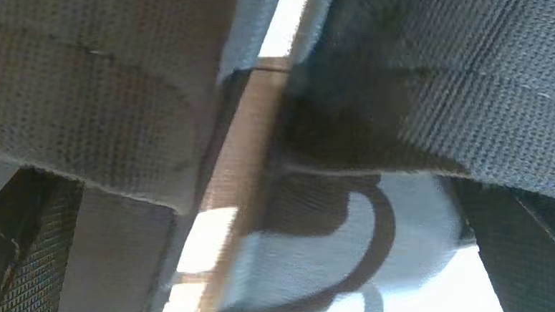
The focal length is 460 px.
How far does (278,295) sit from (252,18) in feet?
0.34

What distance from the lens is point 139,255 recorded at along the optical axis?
0.520ft

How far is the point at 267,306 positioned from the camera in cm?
18.2

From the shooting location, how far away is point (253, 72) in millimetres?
148

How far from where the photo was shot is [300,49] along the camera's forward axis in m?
0.15

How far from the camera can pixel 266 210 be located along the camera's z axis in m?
0.17

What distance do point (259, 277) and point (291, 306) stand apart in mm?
20

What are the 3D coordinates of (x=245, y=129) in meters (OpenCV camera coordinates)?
(-0.011, -0.009, 0.154)

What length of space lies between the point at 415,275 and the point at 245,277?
0.224ft

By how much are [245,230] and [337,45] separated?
72 mm

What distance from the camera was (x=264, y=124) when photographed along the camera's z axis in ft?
0.51

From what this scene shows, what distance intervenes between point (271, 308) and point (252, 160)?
0.207ft

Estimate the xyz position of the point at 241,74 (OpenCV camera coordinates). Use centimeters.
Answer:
(-1.1, -2.5, 14.4)

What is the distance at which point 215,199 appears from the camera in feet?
0.53

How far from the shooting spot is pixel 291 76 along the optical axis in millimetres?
151

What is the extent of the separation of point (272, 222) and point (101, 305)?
0.07 metres

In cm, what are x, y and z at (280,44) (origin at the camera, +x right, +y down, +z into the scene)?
(0.1, -3.5, 14.6)

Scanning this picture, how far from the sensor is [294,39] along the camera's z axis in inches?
5.76
